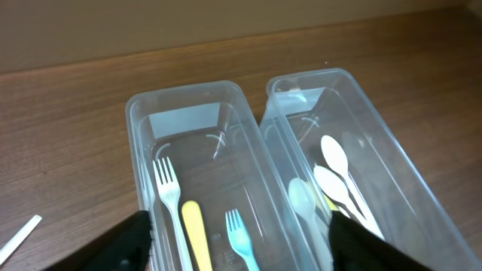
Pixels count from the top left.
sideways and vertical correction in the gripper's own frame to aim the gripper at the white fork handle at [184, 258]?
left by 65mm, down by 180mm
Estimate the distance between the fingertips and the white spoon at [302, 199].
about 255mm
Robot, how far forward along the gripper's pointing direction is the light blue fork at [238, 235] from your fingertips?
about 148mm
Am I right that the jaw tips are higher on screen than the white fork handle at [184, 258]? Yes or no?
yes
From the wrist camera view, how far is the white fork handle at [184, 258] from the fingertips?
about 225mm
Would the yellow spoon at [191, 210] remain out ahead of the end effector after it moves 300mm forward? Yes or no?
no
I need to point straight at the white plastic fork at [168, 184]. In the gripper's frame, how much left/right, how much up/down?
left by 93mm, down by 121mm
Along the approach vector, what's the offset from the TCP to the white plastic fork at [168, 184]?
about 183mm
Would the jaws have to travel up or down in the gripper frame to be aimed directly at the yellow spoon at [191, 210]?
down
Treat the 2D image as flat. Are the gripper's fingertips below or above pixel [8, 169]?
below
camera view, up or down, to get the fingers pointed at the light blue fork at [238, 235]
down
